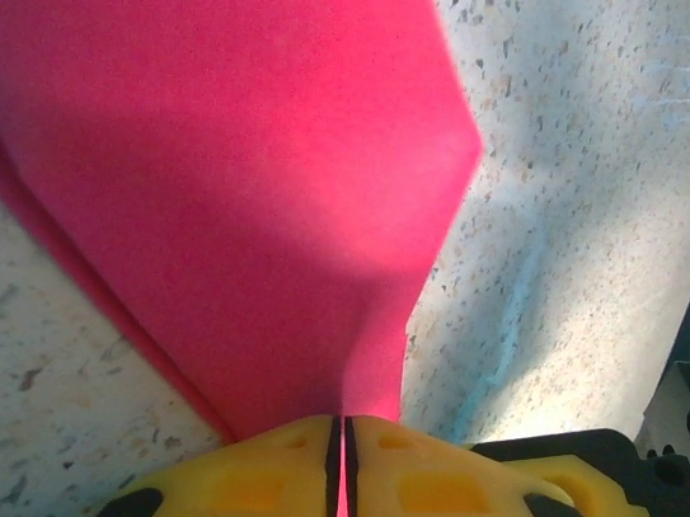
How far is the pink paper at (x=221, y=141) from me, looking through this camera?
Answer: It's about 6.0 cm away.
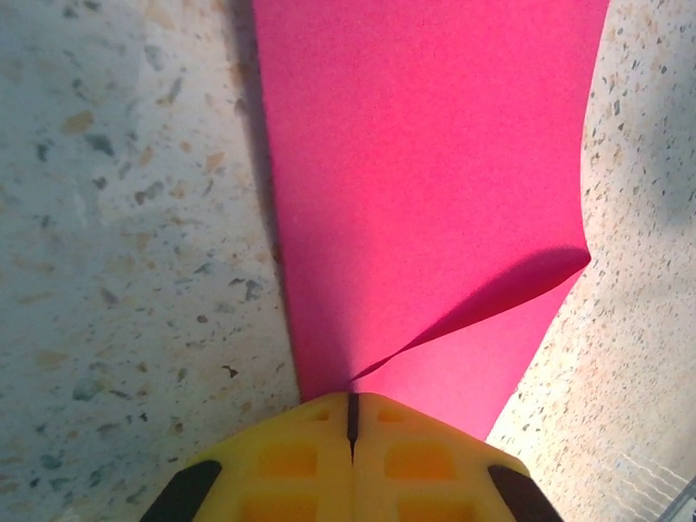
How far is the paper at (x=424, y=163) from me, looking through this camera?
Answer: It's about 8.5 cm away.
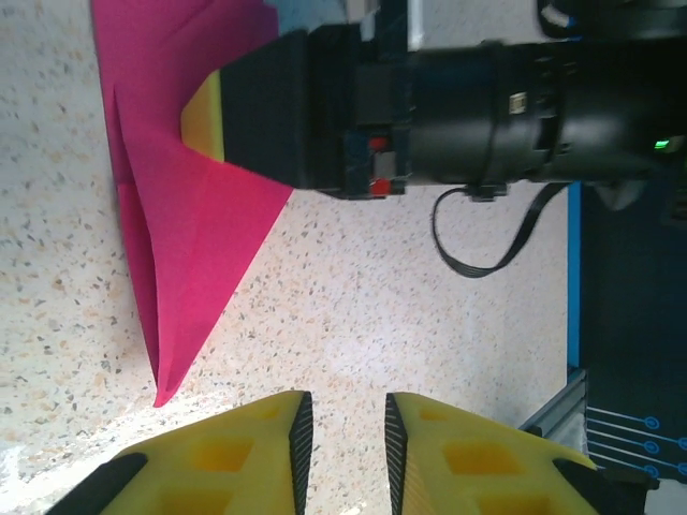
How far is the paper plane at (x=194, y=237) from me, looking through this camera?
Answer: It's about 19.3 cm away.
